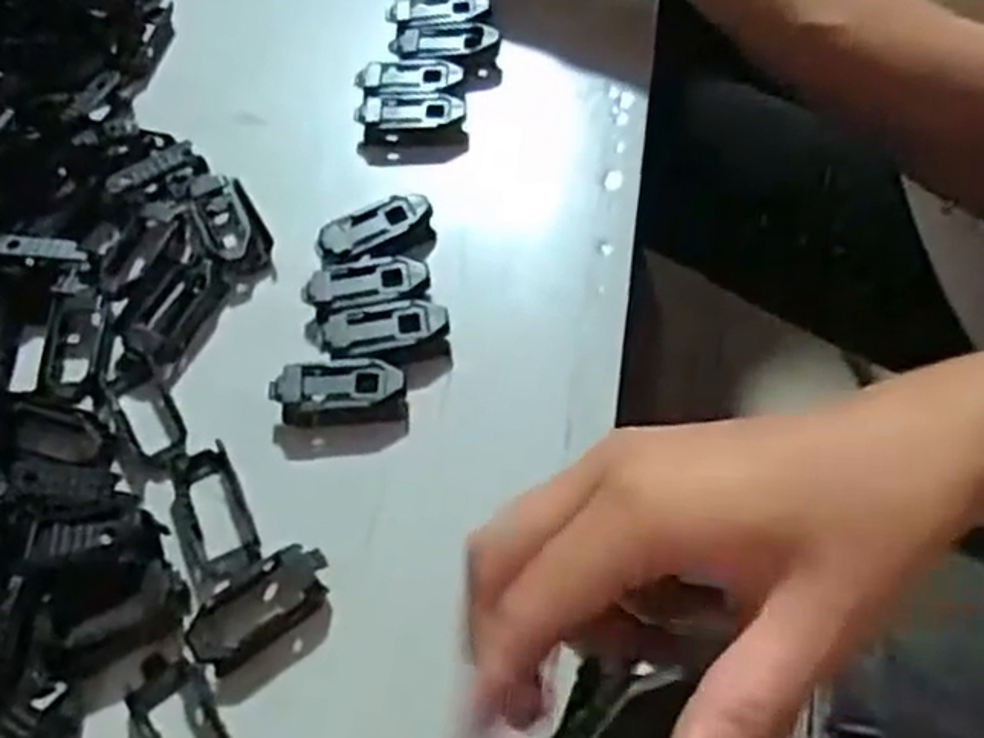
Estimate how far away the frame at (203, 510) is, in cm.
35.8
